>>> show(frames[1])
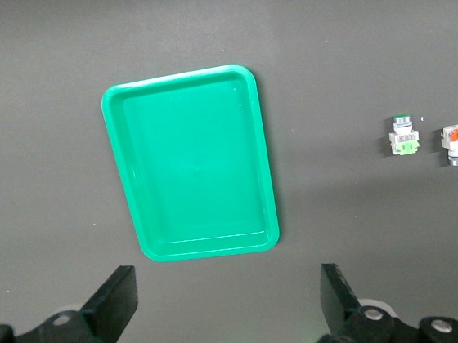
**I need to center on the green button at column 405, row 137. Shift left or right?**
right

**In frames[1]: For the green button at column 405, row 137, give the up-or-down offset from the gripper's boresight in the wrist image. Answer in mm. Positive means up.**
77

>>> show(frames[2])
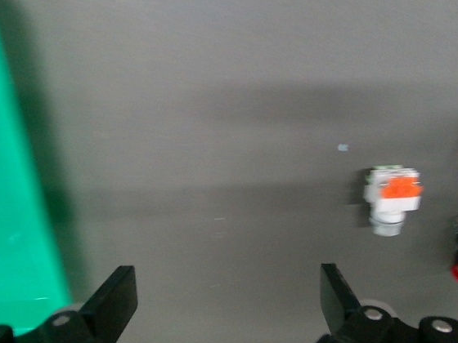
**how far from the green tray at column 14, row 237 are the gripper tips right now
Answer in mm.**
256

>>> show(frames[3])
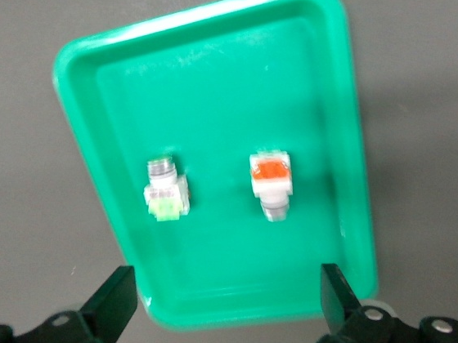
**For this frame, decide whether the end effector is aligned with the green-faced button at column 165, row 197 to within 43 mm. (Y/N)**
N

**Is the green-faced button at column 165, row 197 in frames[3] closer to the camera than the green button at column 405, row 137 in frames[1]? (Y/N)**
Y

